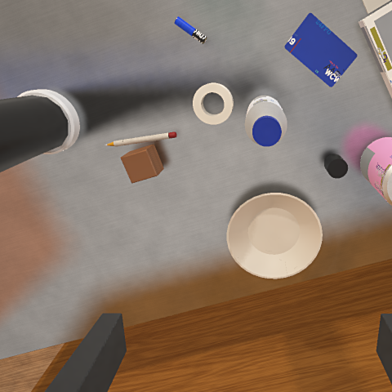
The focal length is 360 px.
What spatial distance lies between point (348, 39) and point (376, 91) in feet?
0.267

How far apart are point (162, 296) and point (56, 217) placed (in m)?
0.217

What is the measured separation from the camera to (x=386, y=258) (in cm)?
54.4

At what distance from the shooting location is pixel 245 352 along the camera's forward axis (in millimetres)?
798

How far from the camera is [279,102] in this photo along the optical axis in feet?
1.612

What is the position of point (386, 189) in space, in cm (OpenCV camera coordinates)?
(23.0, -0.7, 40.0)

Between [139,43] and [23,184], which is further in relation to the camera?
[23,184]

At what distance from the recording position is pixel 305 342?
0.748 meters

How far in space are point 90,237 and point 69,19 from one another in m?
0.323

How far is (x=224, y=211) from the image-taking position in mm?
563

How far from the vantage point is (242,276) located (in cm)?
59.9

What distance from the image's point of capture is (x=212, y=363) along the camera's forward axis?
808mm

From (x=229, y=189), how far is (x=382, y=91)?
261 mm

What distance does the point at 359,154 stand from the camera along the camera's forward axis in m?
0.496

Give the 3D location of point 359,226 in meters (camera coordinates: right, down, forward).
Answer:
(0.260, 0.049, 0.534)
